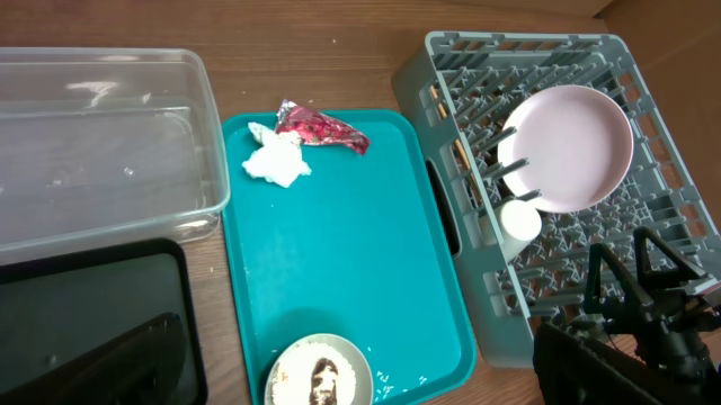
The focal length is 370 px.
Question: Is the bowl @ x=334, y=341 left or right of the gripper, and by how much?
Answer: Left by 1.3 in

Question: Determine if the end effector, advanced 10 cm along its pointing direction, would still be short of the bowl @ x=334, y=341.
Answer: Yes

